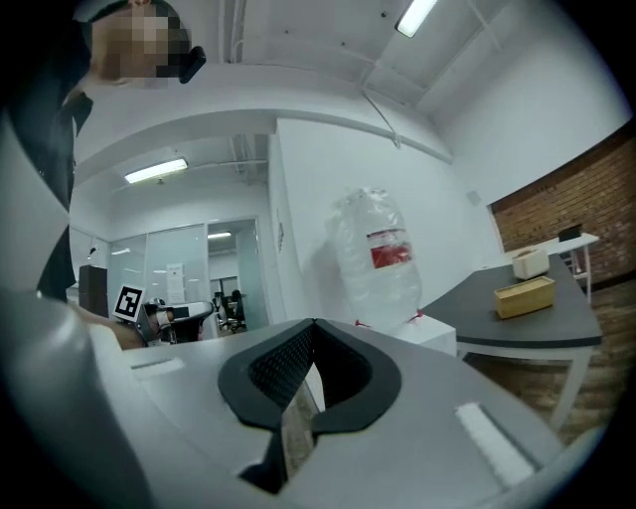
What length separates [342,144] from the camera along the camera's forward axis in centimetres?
84.4

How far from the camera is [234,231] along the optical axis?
266.3cm

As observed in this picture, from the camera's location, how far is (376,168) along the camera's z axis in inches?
34.13

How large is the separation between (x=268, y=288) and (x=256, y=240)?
33.37 inches

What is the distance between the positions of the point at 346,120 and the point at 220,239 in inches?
115.54

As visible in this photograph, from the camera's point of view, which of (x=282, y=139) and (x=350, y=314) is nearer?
(x=350, y=314)

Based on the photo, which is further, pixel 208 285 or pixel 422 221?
pixel 208 285

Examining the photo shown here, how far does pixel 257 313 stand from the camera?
97.69 inches

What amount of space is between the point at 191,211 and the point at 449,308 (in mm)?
3618

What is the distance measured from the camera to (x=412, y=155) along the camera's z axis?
3.599 ft

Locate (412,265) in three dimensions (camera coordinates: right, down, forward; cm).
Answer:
(26.6, 4.6, 37.3)

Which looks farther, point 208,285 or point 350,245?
point 208,285

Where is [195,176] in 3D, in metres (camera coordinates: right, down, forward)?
(-2.421, -1.449, 2.304)

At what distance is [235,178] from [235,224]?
99.8 centimetres

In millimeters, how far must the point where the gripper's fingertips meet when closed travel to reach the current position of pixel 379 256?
308

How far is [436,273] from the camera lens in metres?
0.80

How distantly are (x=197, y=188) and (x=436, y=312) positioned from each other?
379.8cm

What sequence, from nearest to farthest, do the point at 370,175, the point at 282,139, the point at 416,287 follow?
the point at 416,287 < the point at 282,139 < the point at 370,175

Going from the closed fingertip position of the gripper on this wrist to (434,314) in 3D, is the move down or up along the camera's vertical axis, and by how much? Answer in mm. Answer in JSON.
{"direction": "down", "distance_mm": 258}

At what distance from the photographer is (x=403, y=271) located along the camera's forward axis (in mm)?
358

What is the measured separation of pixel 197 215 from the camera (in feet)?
7.54

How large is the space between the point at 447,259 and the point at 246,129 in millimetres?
1678

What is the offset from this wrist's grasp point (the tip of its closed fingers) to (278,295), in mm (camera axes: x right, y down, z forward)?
(-612, 695, 2200)

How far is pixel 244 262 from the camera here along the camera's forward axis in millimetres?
2650

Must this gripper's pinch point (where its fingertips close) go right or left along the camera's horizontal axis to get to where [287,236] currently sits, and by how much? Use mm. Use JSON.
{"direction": "left", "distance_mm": 148}

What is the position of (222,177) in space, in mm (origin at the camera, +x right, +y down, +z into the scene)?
(-1937, -1466, 2574)

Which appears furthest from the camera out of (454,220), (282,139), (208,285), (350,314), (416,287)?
(208,285)
